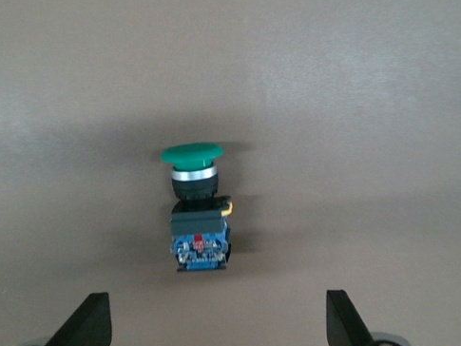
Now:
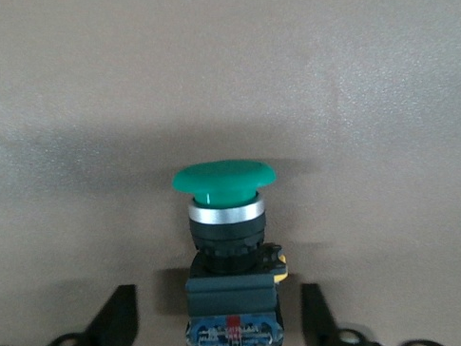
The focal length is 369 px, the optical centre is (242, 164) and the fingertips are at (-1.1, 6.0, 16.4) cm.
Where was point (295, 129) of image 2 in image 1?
[237, 121]
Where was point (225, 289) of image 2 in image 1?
[192, 218]
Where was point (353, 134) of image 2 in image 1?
[276, 125]
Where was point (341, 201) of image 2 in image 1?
[270, 169]
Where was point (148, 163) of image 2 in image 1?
[146, 145]
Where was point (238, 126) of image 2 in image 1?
[199, 120]
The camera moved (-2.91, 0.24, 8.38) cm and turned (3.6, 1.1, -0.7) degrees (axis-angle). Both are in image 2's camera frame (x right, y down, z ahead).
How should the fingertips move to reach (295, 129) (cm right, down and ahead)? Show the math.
In image 1: (237, 121)
Lens distortion: small
With the camera's turn undone = (237, 121) rotated by (-3.6, -1.1, 0.7) degrees = (230, 144)
Disparity in x = 230 - 295 = -65 px
Pixels from centre = 230 - 242 = -12 px
Depth = (focal length × move right - pixels from centre × move ahead) / disparity = (369 × (-2.91) - (-12) × 8.38) / (-65) = (-1073.79 - (-100.56)) / (-65) = -973.23 / (-65) = 15.0 cm
Right of the camera = (x - centre x) × depth / focal length = (295 - 242) × 15.0 / 369 = 2.2 cm
Down from the camera = (y - centre y) × depth / focal length = (129 - 164) × 15.0 / 369 = -1.4 cm
Offset = (right, down, depth) - fingertips = (2.2, -1.4, 15.0) - (-1.1, 6.0, 16.4) = (3.3, -7.4, -1.4) cm
Is that point where the fingertips would close? no
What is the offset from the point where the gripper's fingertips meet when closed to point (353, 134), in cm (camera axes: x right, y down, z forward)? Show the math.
In image 1: (276, 125)
Lens distortion: small
With the camera's turn undone = (276, 125) rotated by (-3.6, -1.1, 0.7) degrees = (269, 149)
Disparity in x = 269 - 353 = -84 px
Pixels from centre = 269 - 242 = 27 px
Depth = (focal length × move right - pixels from centre × move ahead) / disparity = (369 × (-2.91) - 27 × 8.38) / (-84) = (-1073.79 - 226.26) / (-84) = -1300.05 / (-84) = 15.5 cm
Right of the camera = (x - centre x) × depth / focal length = (353 - 242) × 15.5 / 369 = 4.7 cm
Down from the camera = (y - centre y) × depth / focal length = (134 - 164) × 15.5 / 369 = -1.3 cm
Offset = (right, down, depth) - fingertips = (4.7, -1.3, 15.5) - (-1.1, 6.0, 16.4) = (5.8, -7.3, -0.9) cm
Is that point where the fingertips would close? no
